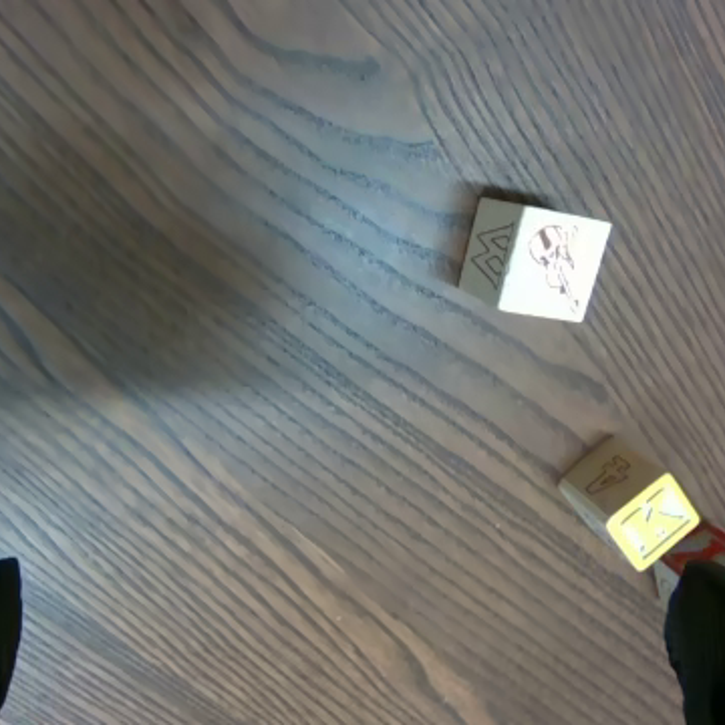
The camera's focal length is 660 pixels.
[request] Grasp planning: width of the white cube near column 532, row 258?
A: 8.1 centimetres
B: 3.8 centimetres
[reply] B
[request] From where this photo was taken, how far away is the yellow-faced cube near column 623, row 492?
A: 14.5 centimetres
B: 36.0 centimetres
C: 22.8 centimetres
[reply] C
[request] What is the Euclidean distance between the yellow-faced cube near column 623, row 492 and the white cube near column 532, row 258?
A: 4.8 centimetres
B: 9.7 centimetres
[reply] B
